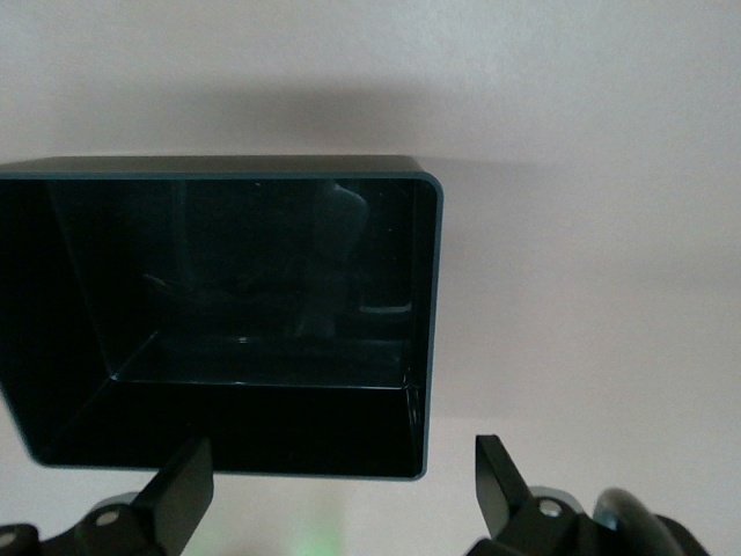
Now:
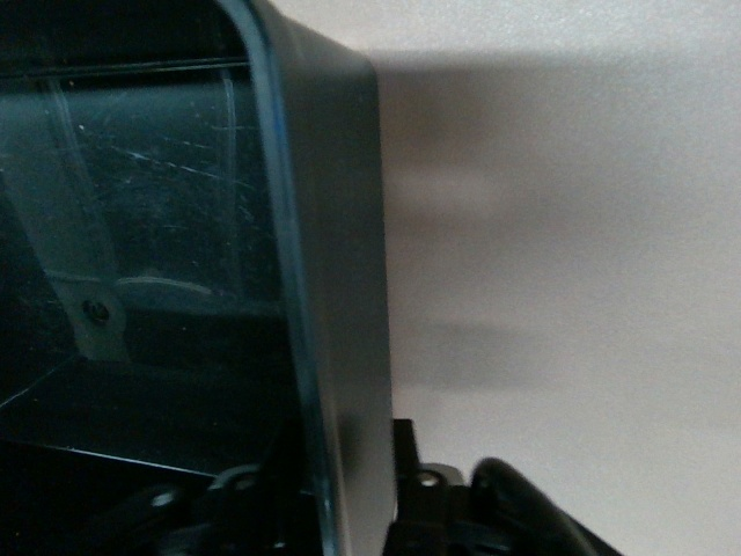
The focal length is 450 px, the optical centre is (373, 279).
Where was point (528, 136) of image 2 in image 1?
[488, 189]
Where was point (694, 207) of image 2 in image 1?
[553, 218]
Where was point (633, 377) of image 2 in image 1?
[533, 294]
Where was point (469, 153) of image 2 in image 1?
[463, 195]
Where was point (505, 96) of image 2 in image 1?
[479, 173]
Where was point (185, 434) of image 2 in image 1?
[294, 352]
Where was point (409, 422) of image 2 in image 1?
on the gripper
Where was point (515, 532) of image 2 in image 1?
on the gripper
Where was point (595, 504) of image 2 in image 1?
[519, 364]
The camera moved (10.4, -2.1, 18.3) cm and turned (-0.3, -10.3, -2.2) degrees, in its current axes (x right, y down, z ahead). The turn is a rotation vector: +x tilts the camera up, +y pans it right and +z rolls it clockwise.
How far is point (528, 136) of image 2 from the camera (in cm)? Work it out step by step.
In image 1: (488, 189)
Lens distortion: small
With the camera's turn undone = (488, 189) rotated by (0.3, 10.3, 2.2) degrees = (583, 187)
Parallax in x = 583 - 528 = 55 px
Pixels from centre = 583 - 373 = 210 px
Depth = (focal length · move right - pixels from centre · move ahead) / parallax = (450 · 10.4 - 210 · 18.3) / 55 = (4680 - 3843) / 55 = 837 / 55 = 15.2 cm
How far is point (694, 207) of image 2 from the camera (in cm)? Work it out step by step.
In image 1: (553, 218)
Lens distortion: small
With the camera's turn undone = (553, 218) rotated by (0.3, 10.3, 2.2) degrees = (658, 219)
Parallax in x = 658 - 694 = -36 px
Pixels from centre = 658 - 373 = 285 px
Depth = (focal length · move right - pixels from centre · move ahead) / parallax = (450 · 10.4 - 285 · 18.3) / (-36) = (4680 - 5215.5) / (-36) = -535.5 / (-36) = 14.9 cm
